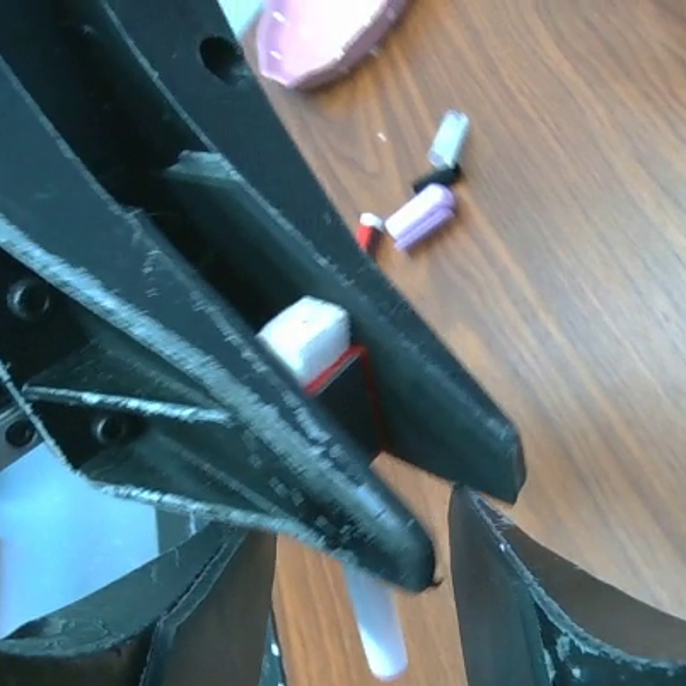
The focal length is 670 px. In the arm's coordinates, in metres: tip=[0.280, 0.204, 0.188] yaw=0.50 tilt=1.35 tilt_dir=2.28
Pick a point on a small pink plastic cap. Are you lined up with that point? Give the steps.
Small pink plastic cap: pixel (422, 214)
Spot straight below the gripper: (360, 500)
Error right in the picture ≈ -0.095 m, after correcting for the viewing angle (in raw pixels, the point is right of the landing spot)
Error up in the picture ≈ 0.223 m
Picture right, in the arm's axes = (cos(yaw), sin(yaw)) = (cos(0.50), sin(0.50)) = (0.878, 0.479)
Picture up, in the arm's axes = (-sin(yaw), cos(yaw)) = (-0.479, 0.878)
Move = error right * picture right + error up * picture up = -0.095 * (0.878, 0.479) + 0.223 * (-0.479, 0.878) = (-0.190, 0.150) m
Target = tip + move = (0.280, 0.204) + (-0.190, 0.150) = (0.090, 0.354) m
Distance to move = sqrt((-0.190)^2 + 0.150^2) = 0.242 m
Lined up (within 0.02 m)? 0.242 >= 0.02, so no
